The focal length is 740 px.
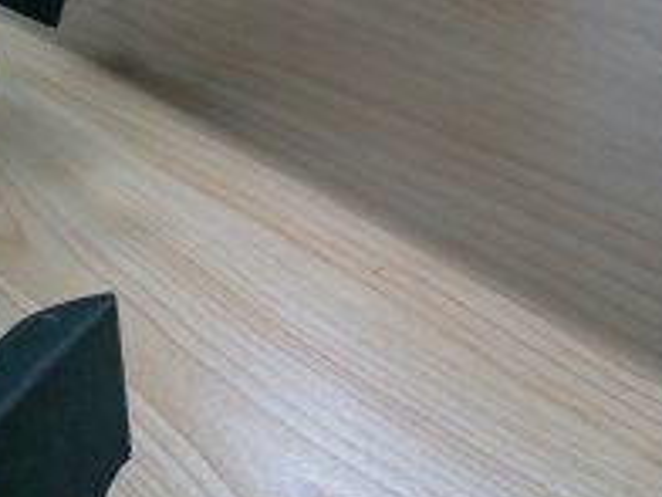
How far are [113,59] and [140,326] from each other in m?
0.17

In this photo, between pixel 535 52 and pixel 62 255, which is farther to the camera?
pixel 535 52

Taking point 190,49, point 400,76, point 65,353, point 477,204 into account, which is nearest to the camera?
point 65,353

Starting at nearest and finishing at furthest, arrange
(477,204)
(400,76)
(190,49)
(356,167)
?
(477,204) < (356,167) < (400,76) < (190,49)

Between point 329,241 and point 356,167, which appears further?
point 356,167

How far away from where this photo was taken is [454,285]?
20.6 cm

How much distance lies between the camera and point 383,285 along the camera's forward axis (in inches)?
8.23

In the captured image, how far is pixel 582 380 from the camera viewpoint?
6.97 inches

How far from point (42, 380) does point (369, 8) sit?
0.30m

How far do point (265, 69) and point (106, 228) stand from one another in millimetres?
109

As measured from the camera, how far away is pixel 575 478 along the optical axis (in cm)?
15.7

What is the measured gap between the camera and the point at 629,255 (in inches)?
8.16

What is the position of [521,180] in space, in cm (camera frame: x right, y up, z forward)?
(6.2, 2.2, 23.8)

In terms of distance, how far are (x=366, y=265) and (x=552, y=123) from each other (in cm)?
9.6

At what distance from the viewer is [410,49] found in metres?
0.31

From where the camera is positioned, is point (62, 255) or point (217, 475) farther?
point (62, 255)

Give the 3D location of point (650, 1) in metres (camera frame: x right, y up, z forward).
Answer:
(0.139, 0.107, 0.323)

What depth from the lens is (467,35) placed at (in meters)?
0.32

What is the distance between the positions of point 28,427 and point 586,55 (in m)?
0.28

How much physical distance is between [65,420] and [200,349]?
11.9cm

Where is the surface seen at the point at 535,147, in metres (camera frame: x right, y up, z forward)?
(0.070, 0.034, 0.251)

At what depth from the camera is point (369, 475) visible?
16.4 centimetres

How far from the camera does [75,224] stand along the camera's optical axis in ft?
0.81
